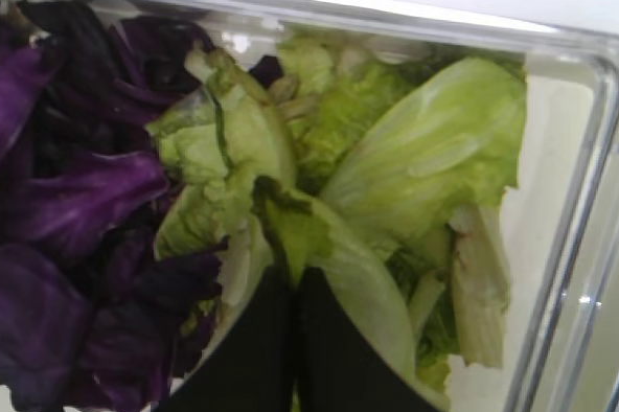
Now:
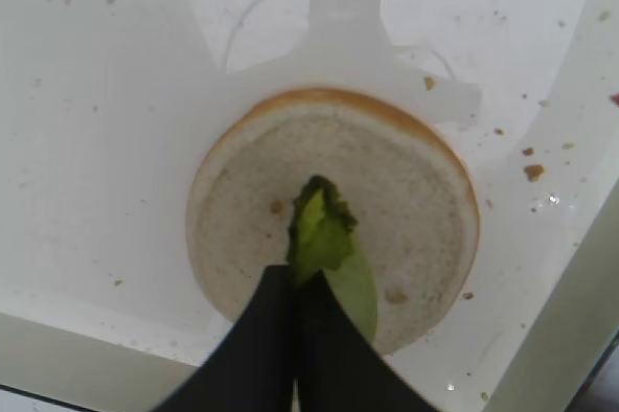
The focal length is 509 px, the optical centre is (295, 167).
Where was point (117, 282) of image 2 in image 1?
out of view
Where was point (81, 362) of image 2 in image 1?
out of view
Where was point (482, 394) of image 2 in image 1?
out of view
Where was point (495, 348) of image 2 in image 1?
out of view
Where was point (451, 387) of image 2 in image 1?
out of view
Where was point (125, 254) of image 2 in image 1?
out of view
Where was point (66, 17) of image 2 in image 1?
out of view
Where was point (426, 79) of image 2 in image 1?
out of view
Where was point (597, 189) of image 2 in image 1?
out of view
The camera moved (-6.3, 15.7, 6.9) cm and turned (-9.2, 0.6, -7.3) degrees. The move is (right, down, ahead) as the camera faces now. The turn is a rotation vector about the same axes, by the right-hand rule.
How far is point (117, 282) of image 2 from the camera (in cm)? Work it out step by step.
Match in image 1: out of view, so can't triangulate
Estimated depth ≈ 19.0 cm
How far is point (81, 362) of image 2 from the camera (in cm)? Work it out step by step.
Match in image 1: out of view, so can't triangulate
Estimated depth ≈ 19.4 cm
